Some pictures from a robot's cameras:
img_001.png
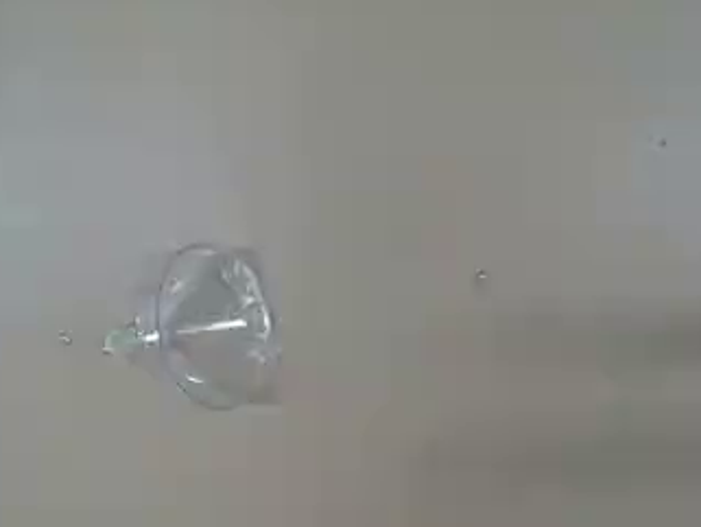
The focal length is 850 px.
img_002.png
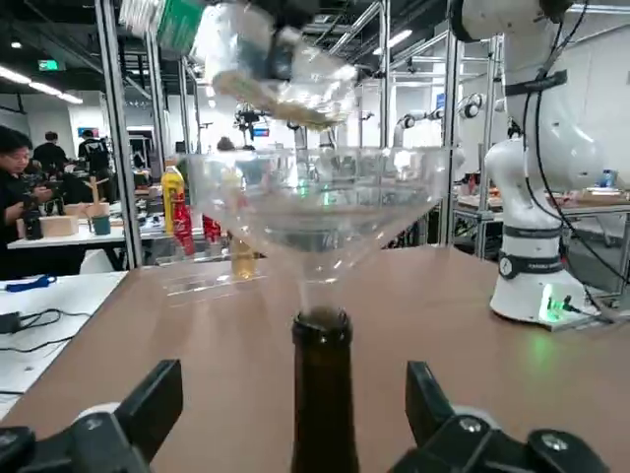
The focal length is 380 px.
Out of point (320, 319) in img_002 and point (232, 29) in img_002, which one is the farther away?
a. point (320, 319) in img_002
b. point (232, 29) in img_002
b
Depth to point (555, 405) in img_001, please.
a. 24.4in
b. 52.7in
a
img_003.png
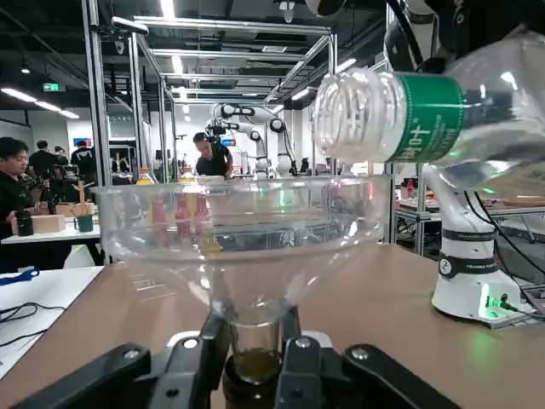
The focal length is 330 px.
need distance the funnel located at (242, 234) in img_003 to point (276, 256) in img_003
0.5in
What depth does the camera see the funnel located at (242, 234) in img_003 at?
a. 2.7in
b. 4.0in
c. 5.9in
b
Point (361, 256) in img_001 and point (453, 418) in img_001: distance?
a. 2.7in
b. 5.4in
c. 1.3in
b
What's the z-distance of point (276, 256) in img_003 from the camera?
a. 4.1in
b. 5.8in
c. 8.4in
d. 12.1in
a
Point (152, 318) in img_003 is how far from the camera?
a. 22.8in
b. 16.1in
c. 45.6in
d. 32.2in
d
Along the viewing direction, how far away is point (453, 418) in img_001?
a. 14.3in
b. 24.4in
b
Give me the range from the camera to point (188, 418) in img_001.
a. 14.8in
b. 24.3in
b
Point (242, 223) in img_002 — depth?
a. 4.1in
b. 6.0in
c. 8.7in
b
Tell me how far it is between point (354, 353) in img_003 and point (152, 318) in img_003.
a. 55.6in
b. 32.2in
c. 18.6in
b
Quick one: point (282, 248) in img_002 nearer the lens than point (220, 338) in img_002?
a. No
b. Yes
b
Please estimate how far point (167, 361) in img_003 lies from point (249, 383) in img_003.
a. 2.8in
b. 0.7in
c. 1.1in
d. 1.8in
d
